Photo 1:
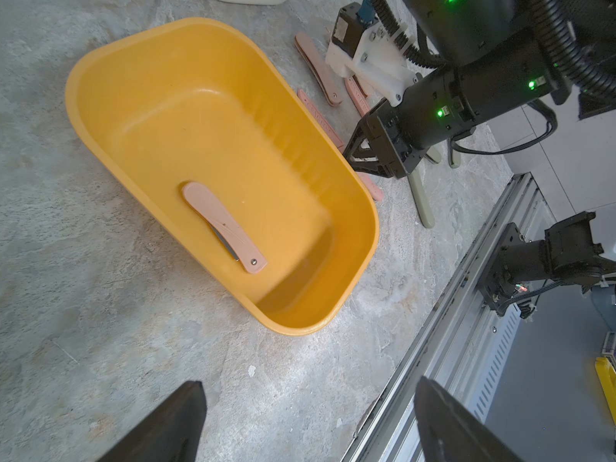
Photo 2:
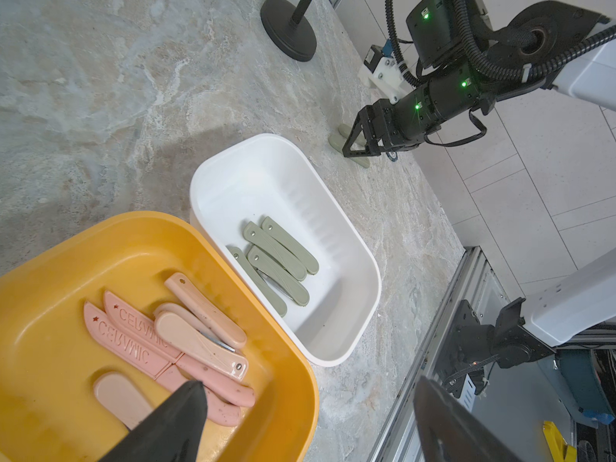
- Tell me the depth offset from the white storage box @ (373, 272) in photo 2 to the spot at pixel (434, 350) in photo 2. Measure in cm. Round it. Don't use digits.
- Eleven centimetres.
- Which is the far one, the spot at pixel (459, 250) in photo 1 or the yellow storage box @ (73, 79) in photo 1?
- The spot at pixel (459, 250) in photo 1.
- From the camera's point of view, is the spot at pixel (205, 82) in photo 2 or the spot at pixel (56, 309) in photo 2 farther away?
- The spot at pixel (205, 82) in photo 2.
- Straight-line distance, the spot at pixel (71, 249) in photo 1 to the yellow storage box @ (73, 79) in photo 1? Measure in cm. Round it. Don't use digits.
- Eleven centimetres.
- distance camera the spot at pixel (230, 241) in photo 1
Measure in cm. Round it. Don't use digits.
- Twenty-four centimetres.
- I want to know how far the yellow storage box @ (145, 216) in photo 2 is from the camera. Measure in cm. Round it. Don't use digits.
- Twenty-one centimetres.
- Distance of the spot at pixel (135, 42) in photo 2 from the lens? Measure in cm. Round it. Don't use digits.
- Thirty-two centimetres.
